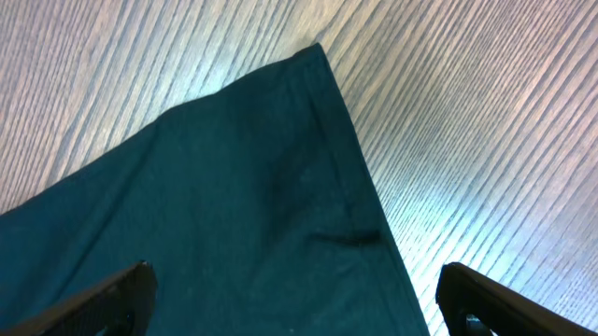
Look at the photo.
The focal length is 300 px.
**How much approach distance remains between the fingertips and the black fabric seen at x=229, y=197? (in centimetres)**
Looks like 12.6 centimetres.

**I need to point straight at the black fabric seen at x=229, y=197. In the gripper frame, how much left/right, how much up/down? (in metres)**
Go 0.051 metres to the left and 0.045 metres down.

